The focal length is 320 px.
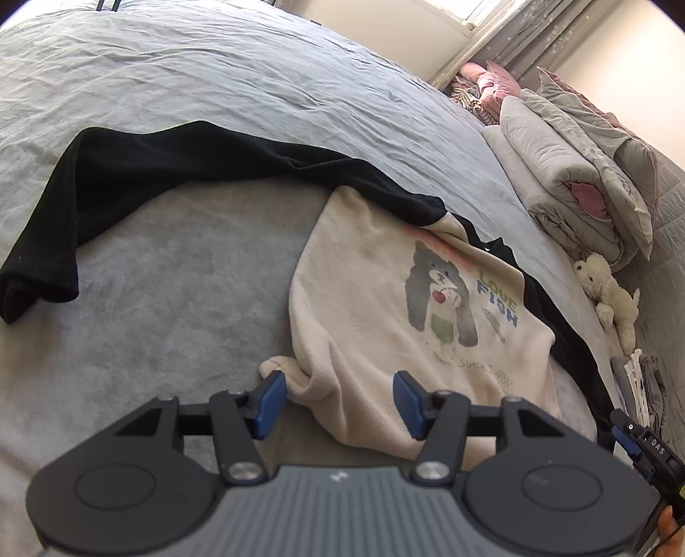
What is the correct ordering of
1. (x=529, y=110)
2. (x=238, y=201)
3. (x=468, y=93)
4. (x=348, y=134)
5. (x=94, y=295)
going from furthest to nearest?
(x=468, y=93), (x=529, y=110), (x=348, y=134), (x=238, y=201), (x=94, y=295)

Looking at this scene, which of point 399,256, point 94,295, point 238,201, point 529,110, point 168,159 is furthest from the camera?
point 529,110

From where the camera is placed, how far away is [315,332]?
19.5 cm

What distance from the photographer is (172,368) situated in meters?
0.162

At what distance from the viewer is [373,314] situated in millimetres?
253

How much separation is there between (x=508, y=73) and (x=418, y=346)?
7.776 feet

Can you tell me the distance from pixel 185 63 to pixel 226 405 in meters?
0.504

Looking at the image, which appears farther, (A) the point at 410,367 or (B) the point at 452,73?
(B) the point at 452,73

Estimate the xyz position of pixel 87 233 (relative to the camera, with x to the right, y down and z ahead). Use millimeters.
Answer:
(-166, -46, 161)

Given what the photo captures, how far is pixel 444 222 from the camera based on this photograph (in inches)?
14.19

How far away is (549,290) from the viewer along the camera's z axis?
0.529 metres

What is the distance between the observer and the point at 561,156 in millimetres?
671

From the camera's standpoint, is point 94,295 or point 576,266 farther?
point 576,266

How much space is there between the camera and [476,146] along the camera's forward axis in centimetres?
86.9

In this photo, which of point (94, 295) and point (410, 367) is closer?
point (94, 295)

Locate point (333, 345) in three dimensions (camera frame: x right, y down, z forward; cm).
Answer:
(-0.3, 2.7, 19.5)

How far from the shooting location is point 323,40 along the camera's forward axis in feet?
2.699

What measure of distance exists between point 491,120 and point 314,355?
6.340ft

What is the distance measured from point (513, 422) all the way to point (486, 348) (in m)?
0.258

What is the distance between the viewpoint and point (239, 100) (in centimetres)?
34.4

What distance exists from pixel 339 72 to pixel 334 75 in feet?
0.165

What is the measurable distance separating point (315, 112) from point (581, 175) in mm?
723

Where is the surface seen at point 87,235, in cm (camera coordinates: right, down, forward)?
(-16.7, -4.5, 16.2)
